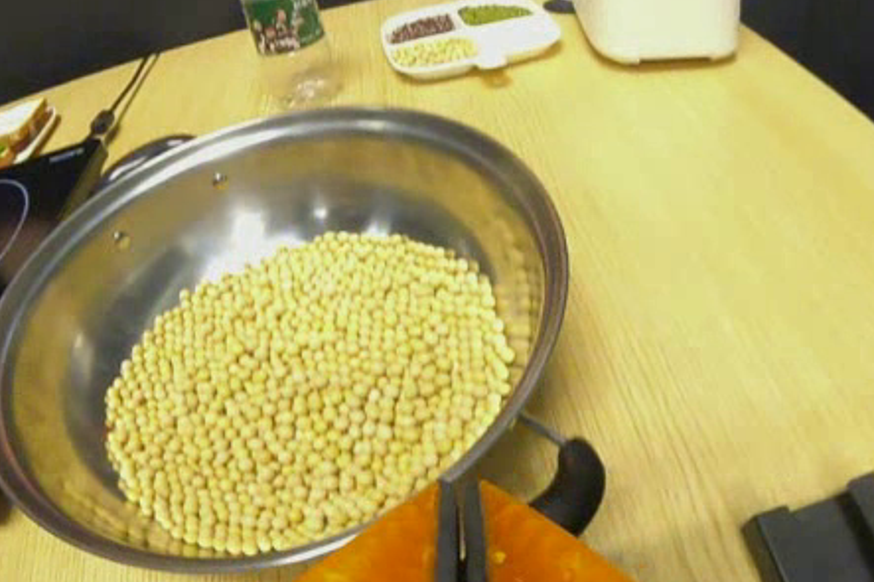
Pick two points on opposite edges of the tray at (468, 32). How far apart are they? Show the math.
Real span ~ 15.9 cm
Opposite edges: (383, 50), (556, 21)
Span in the image = sqrt((556 - 383)**2 + (50 - 21)**2) = 175 px
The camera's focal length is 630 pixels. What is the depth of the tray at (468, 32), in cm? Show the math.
Depth = focal length * real span / span in the image = 630 * 15.9 / 175 = 57.2 cm
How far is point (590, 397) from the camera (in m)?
0.254
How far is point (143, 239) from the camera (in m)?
0.314
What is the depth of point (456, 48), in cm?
52.2
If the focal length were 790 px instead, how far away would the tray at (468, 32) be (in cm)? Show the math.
Depth = focal length * real span / span in the image = 790 * 15.9 / 175 = 71.8 cm
